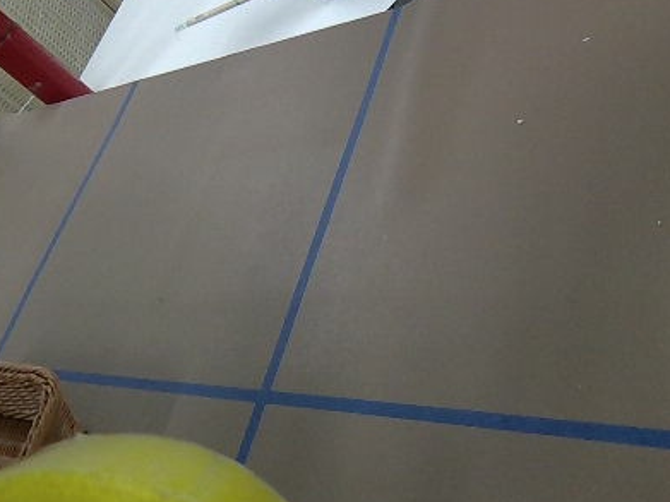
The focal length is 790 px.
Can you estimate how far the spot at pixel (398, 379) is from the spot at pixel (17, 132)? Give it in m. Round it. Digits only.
0.84

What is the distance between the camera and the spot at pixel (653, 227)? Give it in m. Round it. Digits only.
0.48

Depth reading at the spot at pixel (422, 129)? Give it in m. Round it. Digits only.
0.65

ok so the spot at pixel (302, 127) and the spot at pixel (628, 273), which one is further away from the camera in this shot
spot at pixel (302, 127)

